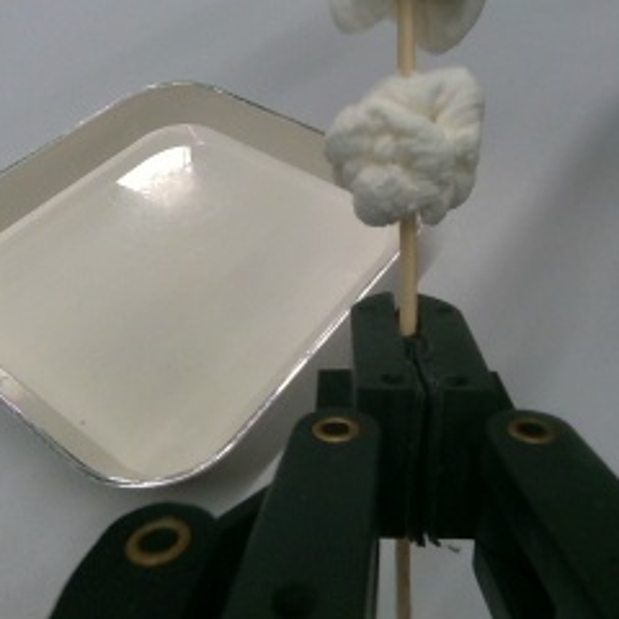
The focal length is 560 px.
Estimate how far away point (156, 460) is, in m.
0.161
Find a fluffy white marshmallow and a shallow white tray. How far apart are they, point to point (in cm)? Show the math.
Fluffy white marshmallow: at (401, 148), depth ≈ 8.7 cm
Shallow white tray: at (135, 279), depth ≈ 20.2 cm
Difference in the image plane ≈ 8.5 cm
Depth difference = 20.2 - 8.7 = 11.5 cm
Distance = sqrt(difference in the image plane^2 + depth difference^2) = sqrt(8.5^2 + 11.5^2) = 14.3 cm
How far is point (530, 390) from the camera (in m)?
0.175
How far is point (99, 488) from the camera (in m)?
0.157
